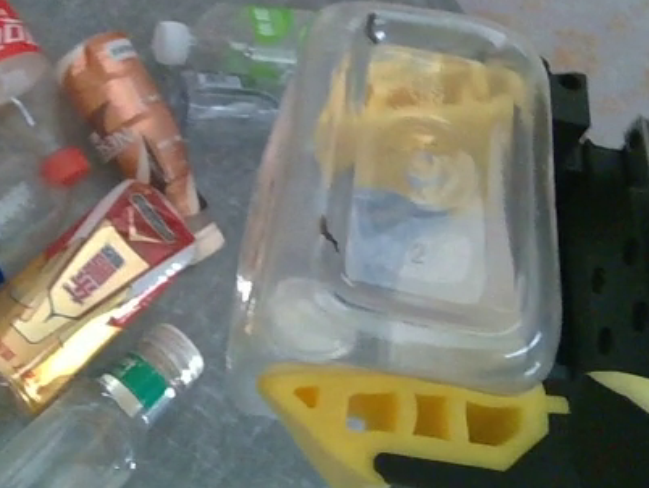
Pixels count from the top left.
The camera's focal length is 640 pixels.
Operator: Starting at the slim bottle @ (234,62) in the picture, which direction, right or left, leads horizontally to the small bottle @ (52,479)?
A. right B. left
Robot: B
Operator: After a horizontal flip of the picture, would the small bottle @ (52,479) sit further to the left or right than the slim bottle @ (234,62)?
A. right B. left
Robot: A
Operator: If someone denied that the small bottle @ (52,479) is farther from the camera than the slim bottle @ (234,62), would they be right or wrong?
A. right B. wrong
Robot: A
